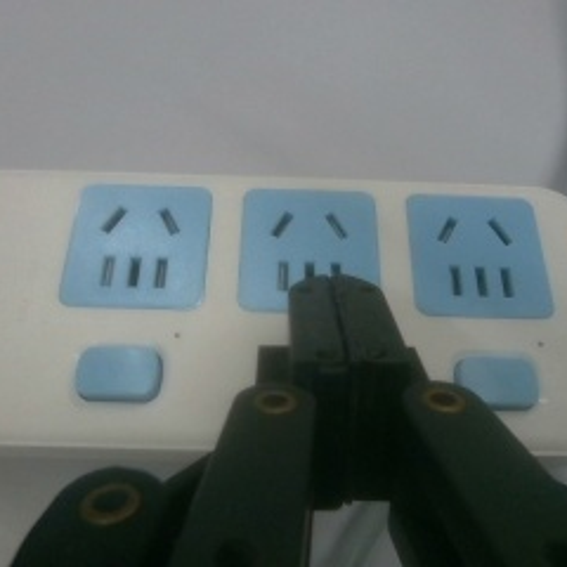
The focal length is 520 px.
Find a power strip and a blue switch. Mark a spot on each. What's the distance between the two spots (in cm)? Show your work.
Power strip: pixel (100, 313), depth ≈ 11.8 cm
Blue switch: pixel (121, 372), depth ≈ 11.1 cm
Offset in the image plane ≈ 1.4 cm
Depth offset = 11.8 − 11.1 = 0.7 cm
Straight-line distance = √(offset in the image plane² + depth offset²) = √(1.4² + 0.7²) = 1.6 cm
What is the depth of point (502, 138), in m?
0.183
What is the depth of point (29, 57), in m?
0.190
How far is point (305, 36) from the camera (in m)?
0.199
